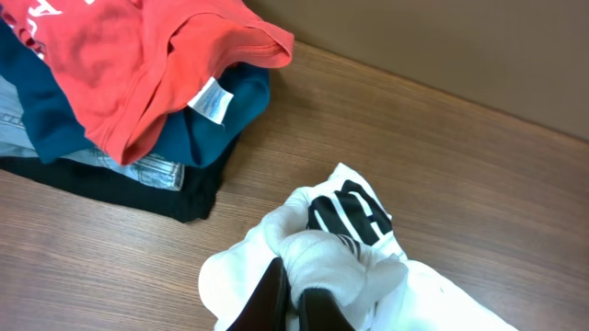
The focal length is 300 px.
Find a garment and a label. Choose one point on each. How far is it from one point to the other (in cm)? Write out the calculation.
Garment: pixel (115, 46), depth: about 26.3 cm
Label: pixel (209, 104), depth: about 28.6 cm
Difference across the image: about 9.0 cm
Depth difference = 28.6 - 26.3 = 2.3 cm
Straight-line distance = sqrt(difference across the image^2 + depth difference^2) = sqrt(9.0^2 + 2.3^2) = 9.3 cm
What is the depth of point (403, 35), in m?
0.394
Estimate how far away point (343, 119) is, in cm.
43.5
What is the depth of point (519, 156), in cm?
47.5
